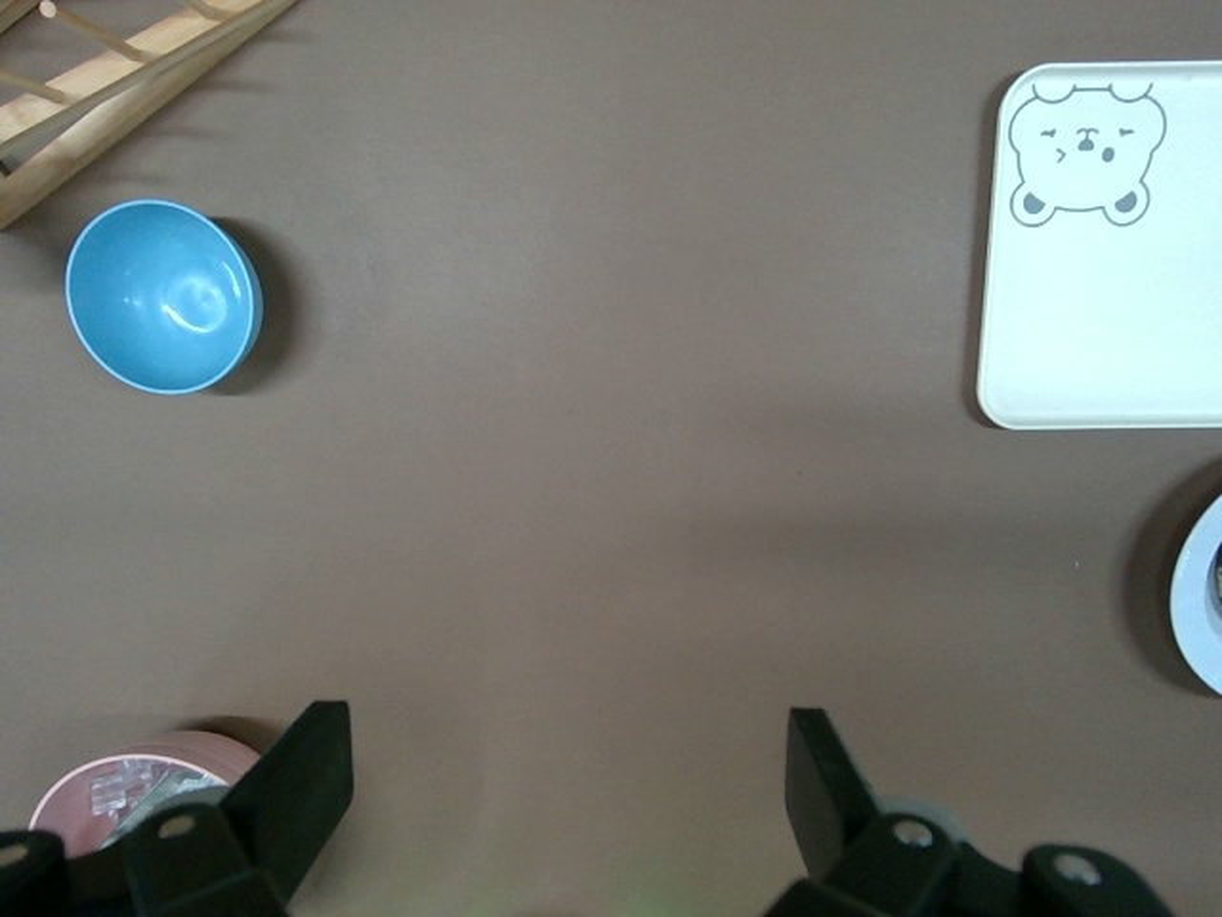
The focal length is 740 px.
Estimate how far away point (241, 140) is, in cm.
54.9
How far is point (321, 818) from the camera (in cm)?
13.7
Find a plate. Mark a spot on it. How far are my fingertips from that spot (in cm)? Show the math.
Where the fingertips would meet: pixel (570, 746), depth ~ 16.4 cm
Plate: pixel (1100, 329), depth ~ 57.4 cm
Forward = object depth - fingertip depth = 57.4 - 16.4 = 41.0 cm
Right of the fingertips ~ 38.9 cm
Down from the fingertips ~ -17.0 cm
Straight-line distance = sqrt(forward**2 + right**2 + down**2) = sqrt(41.0**2 + 38.9**2 + (-17.0)**2) = 59.0 cm
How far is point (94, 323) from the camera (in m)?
0.531
